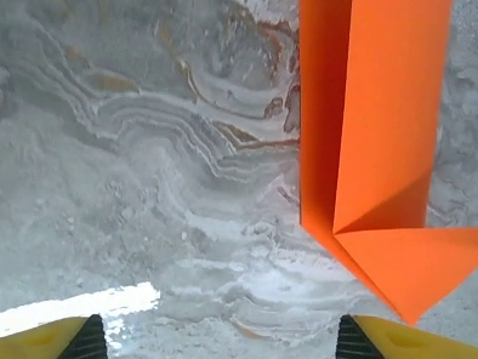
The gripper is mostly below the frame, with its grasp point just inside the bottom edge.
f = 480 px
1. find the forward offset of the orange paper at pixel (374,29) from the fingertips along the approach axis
11.2 centimeters
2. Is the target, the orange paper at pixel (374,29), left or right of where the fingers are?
right
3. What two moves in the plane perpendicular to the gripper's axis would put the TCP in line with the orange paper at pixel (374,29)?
right by 5.7 centimeters, up by 4.0 centimeters
